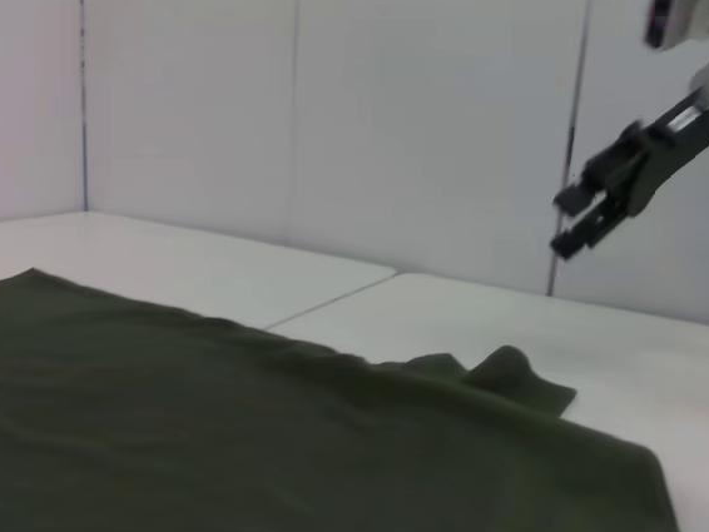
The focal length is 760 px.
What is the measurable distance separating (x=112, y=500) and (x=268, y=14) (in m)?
0.748

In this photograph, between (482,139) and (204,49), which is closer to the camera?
(482,139)

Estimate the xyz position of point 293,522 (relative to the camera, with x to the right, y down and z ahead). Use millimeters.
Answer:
(-33, 138, 413)

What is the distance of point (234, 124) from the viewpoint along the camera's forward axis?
3.519 feet

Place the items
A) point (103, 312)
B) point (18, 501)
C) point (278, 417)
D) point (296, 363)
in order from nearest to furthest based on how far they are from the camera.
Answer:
point (18, 501) → point (278, 417) → point (296, 363) → point (103, 312)

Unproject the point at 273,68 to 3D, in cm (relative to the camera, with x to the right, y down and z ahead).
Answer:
(-10.8, -26.6, 102.4)

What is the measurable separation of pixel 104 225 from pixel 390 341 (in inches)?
22.89

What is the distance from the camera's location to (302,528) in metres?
0.409

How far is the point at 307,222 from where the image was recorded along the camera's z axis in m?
1.055

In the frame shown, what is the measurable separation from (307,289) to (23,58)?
568mm

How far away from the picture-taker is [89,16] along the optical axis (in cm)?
114.3

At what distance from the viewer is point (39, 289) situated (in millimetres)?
777

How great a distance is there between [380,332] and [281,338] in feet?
0.361

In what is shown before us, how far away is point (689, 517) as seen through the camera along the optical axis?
0.446 metres

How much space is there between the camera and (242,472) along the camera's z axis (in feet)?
1.513

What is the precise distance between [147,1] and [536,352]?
0.755 metres

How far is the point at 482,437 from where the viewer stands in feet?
1.701

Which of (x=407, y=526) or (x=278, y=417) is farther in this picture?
(x=278, y=417)

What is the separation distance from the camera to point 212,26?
3.454 ft

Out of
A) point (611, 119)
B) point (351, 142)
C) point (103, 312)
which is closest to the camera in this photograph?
point (103, 312)

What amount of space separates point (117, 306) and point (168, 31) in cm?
50.5

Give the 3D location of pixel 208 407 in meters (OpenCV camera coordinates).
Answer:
(-0.104, 0.101, 0.546)

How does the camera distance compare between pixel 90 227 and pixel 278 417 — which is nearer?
pixel 278 417
